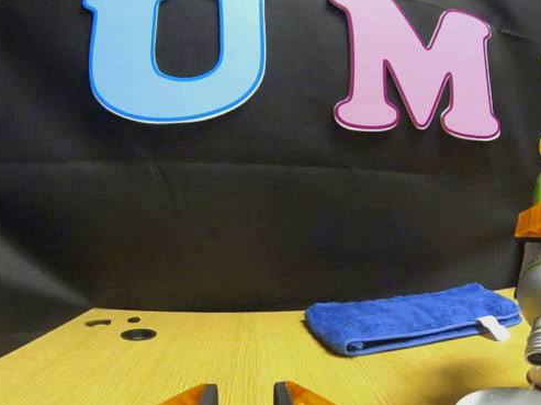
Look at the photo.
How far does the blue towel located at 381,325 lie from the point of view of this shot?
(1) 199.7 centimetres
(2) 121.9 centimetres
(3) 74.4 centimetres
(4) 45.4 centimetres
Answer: 4
